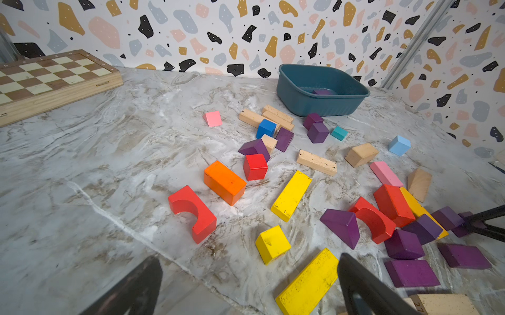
gripper aperture needed for the yellow cube near (272, 243)? Tell me briefly. Something like 3.5 cm.
Find which of the yellow cube near (272, 243) and the natural-wood block near (362, 153) lies farther from the camera. Tell me briefly. the natural-wood block
